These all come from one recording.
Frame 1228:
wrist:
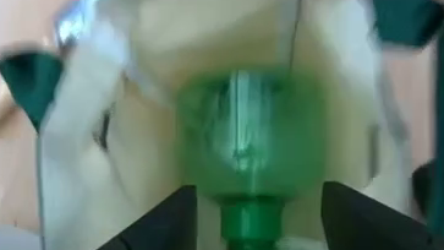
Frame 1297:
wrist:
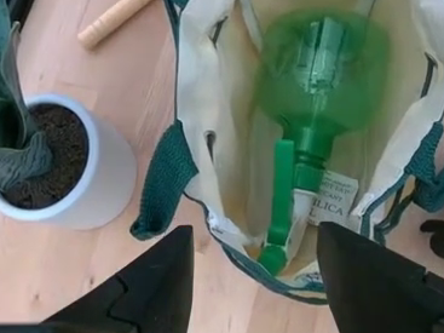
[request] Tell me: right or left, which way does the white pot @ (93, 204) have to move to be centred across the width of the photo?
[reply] Right
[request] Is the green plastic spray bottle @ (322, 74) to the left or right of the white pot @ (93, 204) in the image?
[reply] Right
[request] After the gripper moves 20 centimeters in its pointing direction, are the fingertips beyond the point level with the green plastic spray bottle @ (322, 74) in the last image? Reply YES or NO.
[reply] YES
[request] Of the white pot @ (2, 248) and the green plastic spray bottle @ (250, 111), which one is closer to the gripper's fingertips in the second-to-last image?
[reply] The green plastic spray bottle
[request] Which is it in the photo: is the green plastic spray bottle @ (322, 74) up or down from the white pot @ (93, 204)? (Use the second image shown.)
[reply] Up
